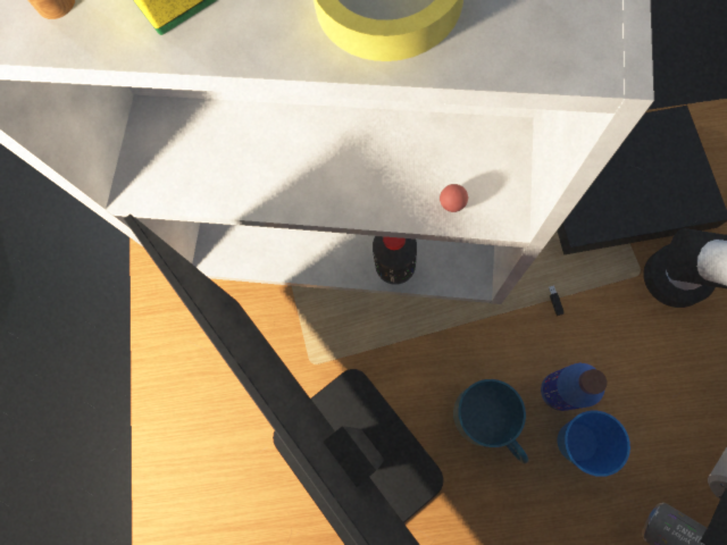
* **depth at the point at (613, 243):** 0.877 meters
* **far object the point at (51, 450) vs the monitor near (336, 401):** The point at (51, 450)
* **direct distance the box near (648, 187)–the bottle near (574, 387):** 0.364 meters
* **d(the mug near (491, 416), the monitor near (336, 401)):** 0.229 meters
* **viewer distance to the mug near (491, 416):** 0.832 meters
